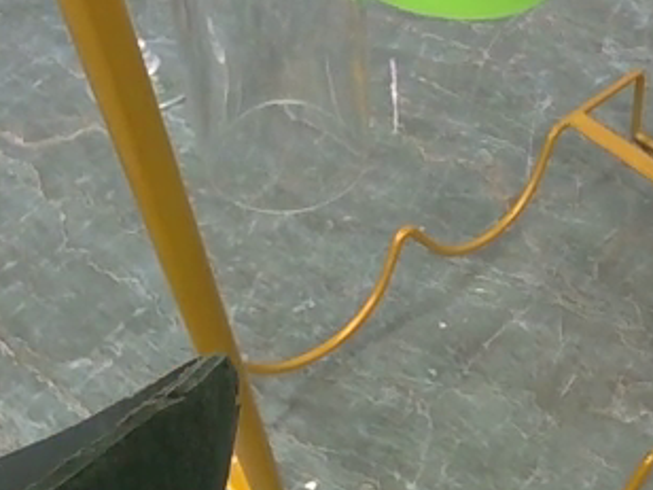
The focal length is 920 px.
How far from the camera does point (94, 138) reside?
0.549m

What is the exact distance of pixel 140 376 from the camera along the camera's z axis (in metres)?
0.433

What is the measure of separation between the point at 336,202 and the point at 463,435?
0.156m

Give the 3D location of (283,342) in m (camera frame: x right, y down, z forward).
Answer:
(-0.018, 0.045, 0.434)

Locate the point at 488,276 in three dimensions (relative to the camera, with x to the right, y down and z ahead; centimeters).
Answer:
(8.0, 1.6, 44.3)

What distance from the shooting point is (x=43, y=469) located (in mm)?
102

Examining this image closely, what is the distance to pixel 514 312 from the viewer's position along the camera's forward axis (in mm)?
426

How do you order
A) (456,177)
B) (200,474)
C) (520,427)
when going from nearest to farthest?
(200,474) → (520,427) → (456,177)

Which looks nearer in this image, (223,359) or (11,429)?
(223,359)

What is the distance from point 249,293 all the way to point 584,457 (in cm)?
17.9

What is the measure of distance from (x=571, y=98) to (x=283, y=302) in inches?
8.35

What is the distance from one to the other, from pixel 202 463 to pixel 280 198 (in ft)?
1.199

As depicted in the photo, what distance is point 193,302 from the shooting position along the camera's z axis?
0.703ft

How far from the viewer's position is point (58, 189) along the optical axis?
20.60 inches

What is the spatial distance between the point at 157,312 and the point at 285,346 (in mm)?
66

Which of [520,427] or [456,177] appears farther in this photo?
[456,177]

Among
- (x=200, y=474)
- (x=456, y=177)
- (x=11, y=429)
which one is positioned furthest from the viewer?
(x=456, y=177)

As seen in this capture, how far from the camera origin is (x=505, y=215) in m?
0.462

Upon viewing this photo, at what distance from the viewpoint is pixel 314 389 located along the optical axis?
1.358 feet

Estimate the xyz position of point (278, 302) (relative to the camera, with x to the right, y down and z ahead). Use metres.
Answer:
(-0.021, 0.028, 0.451)

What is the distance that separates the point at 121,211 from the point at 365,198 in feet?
0.418

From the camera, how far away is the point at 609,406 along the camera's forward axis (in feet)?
1.264

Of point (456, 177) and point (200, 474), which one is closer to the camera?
point (200, 474)
